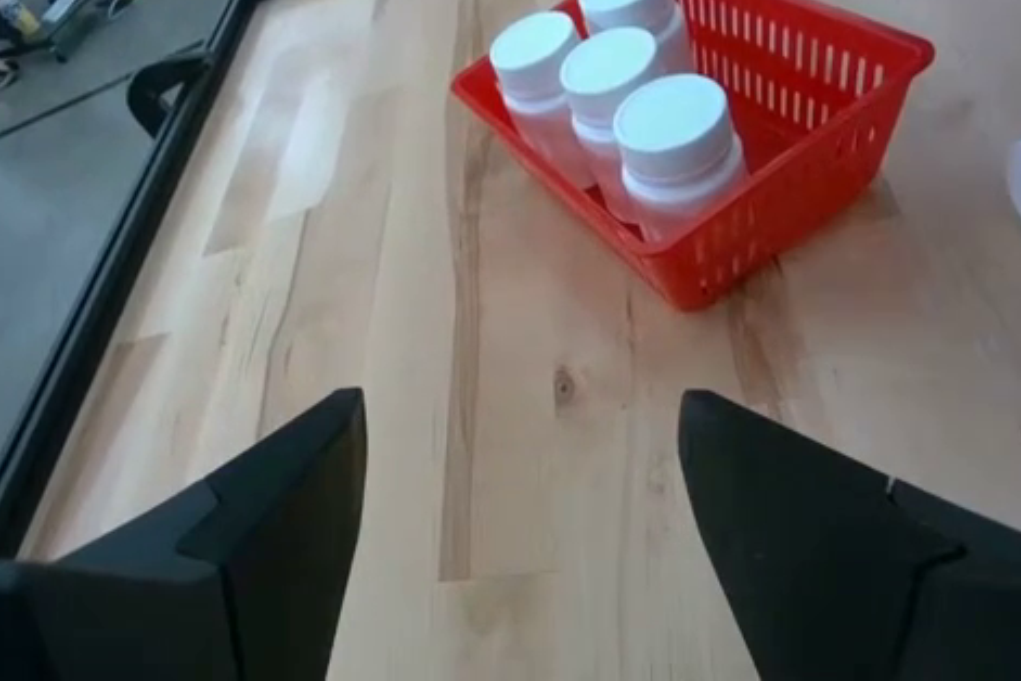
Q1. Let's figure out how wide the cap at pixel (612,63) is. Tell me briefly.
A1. It measures about 3.8 centimeters.

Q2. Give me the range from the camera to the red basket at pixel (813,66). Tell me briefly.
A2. Roughly 25.7 centimeters.

